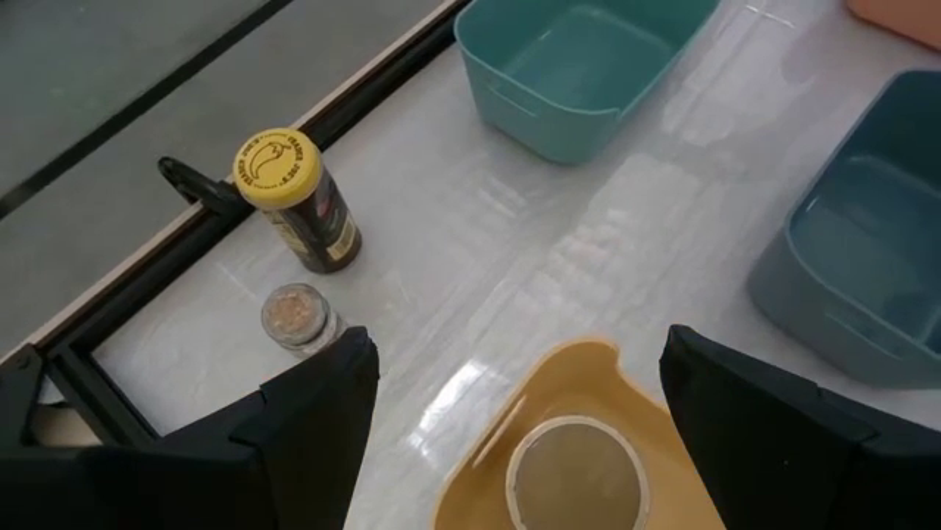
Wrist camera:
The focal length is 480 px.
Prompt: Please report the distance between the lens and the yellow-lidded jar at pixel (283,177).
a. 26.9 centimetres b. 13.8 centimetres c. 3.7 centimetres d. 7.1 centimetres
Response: a

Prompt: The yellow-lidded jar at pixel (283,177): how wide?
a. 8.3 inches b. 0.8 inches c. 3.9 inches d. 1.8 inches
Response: d

